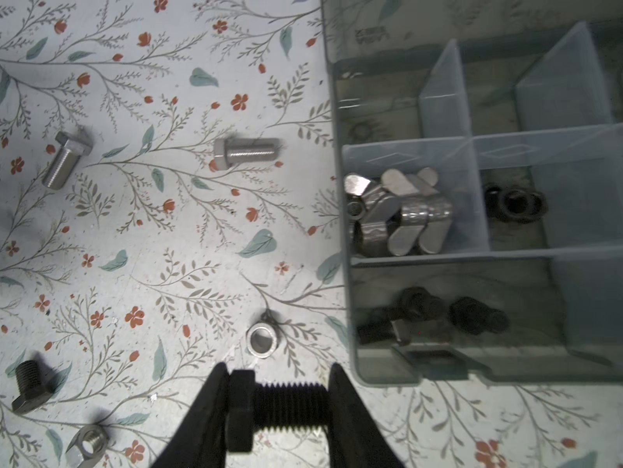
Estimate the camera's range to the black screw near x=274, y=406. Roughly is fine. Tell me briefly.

Looks like 3 inches.

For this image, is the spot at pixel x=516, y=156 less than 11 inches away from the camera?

Yes

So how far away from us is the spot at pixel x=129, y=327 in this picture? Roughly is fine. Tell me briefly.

About 8 inches from the camera.

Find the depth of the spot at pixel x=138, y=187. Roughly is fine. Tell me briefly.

Estimated at 9 inches.

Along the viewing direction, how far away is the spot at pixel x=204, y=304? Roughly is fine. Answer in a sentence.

It's 8 inches away.

